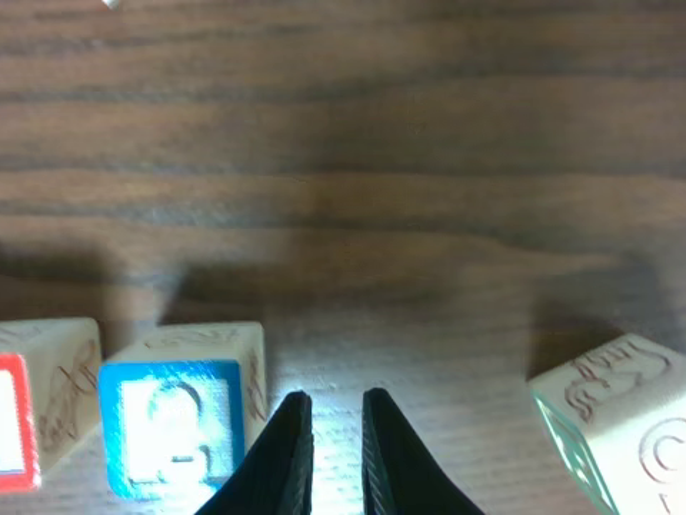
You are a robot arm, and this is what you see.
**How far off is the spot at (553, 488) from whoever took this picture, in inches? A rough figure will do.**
5

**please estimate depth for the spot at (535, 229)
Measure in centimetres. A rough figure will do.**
12

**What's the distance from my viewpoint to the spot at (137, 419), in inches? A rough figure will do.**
4

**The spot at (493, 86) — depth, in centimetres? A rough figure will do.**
12

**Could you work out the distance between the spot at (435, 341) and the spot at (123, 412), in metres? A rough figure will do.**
0.08

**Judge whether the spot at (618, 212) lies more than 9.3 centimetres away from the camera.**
yes

